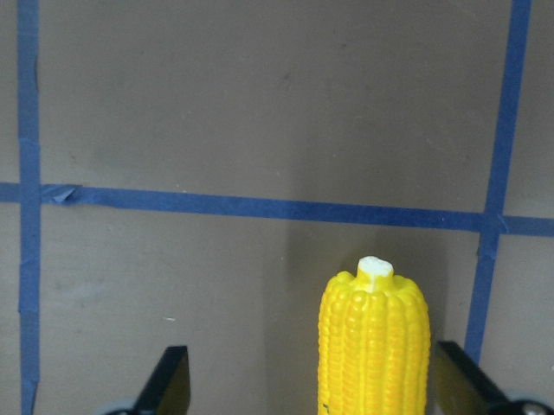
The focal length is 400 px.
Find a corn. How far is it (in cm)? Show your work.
Pixel: (374, 319)
Edge pixels: (319, 335), (429, 335)
Size in the image = 429 − 319 = 110 px
True size ≈ 4.8 cm
Depth = focal length × true size / size in the image = 400 × 4.8 / 110 = 17.5 cm
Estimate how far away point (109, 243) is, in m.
0.20
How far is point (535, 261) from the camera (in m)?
0.21
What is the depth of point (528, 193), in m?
0.21
